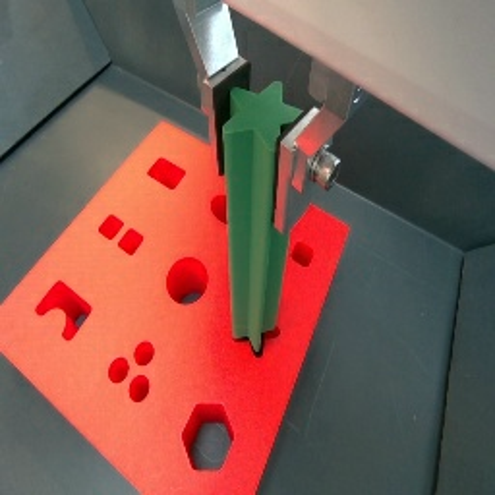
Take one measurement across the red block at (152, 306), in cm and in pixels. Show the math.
Actual span ≈ 22.9 cm
Edges: (51, 248), (292, 386)
Span in pixels = sqrt((292 - 51)^2 + (386 - 248)^2) = 278 px
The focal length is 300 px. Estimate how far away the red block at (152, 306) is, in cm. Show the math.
Depth = focal length * actual span / span in pixels = 300 * 22.9 / 278 = 24.7 cm
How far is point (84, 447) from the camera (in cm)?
24.7
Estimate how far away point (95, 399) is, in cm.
21.6
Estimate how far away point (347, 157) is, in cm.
35.9
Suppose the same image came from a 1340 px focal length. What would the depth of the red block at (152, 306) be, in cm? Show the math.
Depth = focal length * actual span / span in pixels = 1340 * 22.9 / 278 = 110.4 cm
